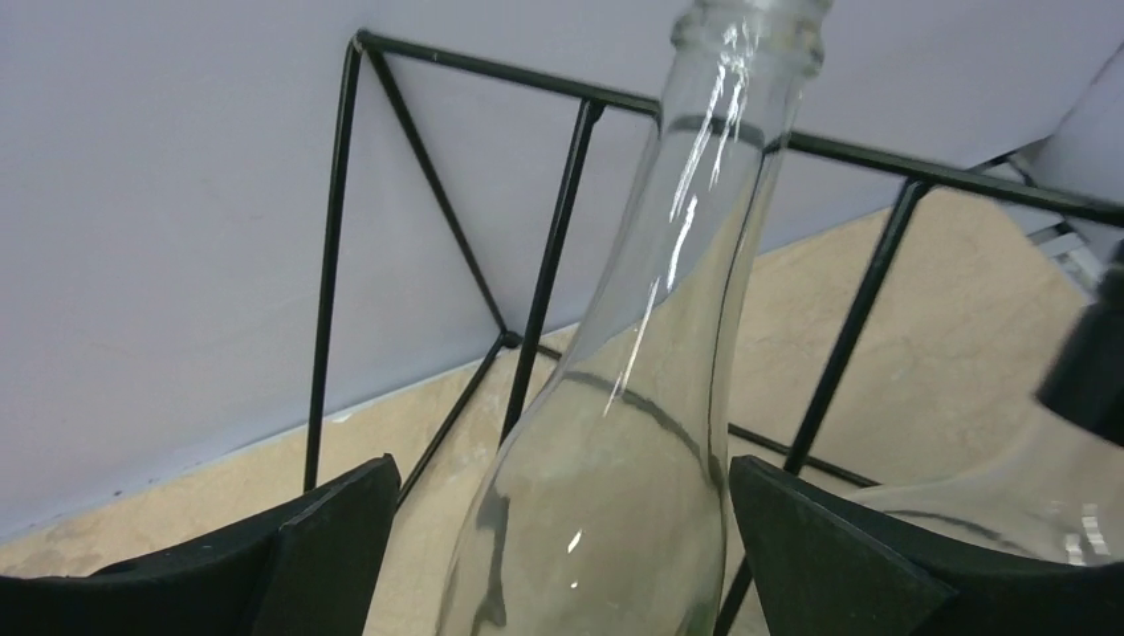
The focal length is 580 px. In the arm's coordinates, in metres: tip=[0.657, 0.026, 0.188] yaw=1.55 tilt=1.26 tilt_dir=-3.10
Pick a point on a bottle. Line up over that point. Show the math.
Bottle: pixel (642, 493)
Spot straight below the gripper: (623, 557)
Offset right in the image ≈ 0.019 m
Offset up in the image ≈ -0.006 m, after correcting for the viewing angle (in raw pixels, the point is above the landing spot)
Image right, in the arm's axes = (cos(yaw), sin(yaw)) = (cos(1.55), sin(1.55)) = (0.021, 1.000)
Image up, in the arm's axes = (-sin(yaw), cos(yaw)) = (-1.000, 0.021)
Move = offset right × image right + offset up × image up = 0.019 × (0.021, 1.000) + (-0.006) × (-1.000, 0.021) = (0.006, 0.019) m
Goal = tip + move = (0.657, 0.026) + (0.006, 0.019) = (0.663, 0.045) m
Distance to move = √(0.006² + 0.019²) = 0.01992 m
Lined up before moving (within 0.02 m)? 0.01992 < 0.02, so yes
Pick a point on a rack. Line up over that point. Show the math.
Rack: pixel (923, 175)
Spot straight below the gripper: (623, 557)
Offset right in the image ≈ 0.089 m
Offset up in the image ≈ 0.051 m
Image right, in the arm's axes = (cos(yaw), sin(yaw)) = (cos(1.55), sin(1.55)) = (0.021, 1.000)
Image up, in the arm's axes = (-sin(yaw), cos(yaw)) = (-1.000, 0.021)
Move = offset right × image right + offset up × image up = 0.089 × (0.021, 1.000) + 0.051 × (-1.000, 0.021) = (-0.049, 0.090) m
Goal = tip + move = (0.657, 0.026) + (-0.049, 0.090) = (0.608, 0.116) m
Distance to move = √((-0.049)² + 0.090²) = 0.102 m
Lined up before moving (within 0.02 m)? 0.102 ≥ 0.02, so no
